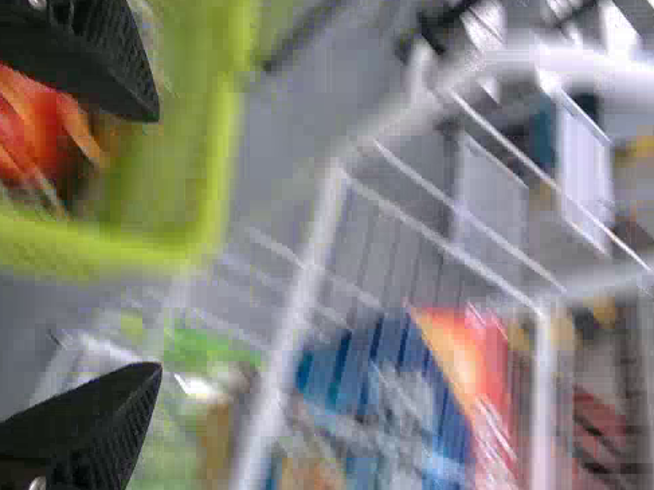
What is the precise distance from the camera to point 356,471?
1.327 feet

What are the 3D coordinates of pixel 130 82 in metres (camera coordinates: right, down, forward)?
(-0.054, -0.045, 0.150)

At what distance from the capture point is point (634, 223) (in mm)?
1138

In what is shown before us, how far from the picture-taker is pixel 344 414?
43.1 cm

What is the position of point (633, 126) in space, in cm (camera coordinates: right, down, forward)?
(113.9, -44.2, 188.2)

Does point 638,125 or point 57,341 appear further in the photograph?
point 638,125

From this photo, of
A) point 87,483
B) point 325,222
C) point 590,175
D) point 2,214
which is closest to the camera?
point 87,483

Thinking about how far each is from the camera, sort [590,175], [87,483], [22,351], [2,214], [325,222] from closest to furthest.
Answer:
[87,483] → [2,214] → [325,222] → [22,351] → [590,175]

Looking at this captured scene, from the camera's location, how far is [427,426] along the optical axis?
0.404 m

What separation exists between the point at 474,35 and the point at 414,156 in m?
0.913

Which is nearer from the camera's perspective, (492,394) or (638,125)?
(492,394)

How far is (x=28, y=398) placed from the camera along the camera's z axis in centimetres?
102.8

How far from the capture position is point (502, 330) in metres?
0.467

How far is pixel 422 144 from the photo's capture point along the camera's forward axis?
2.008 meters

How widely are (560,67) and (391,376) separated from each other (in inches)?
10.28

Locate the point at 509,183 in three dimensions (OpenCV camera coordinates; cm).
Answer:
(74.4, -25.3, 210.8)

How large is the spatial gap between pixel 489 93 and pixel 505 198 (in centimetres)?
59.7

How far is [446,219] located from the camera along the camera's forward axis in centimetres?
187.4

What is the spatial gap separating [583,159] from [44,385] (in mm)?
1628

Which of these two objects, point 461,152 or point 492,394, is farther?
point 461,152

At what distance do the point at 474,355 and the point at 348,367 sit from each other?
106 millimetres

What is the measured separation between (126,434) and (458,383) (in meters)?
0.327

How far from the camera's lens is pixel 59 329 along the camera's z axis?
1.089 metres
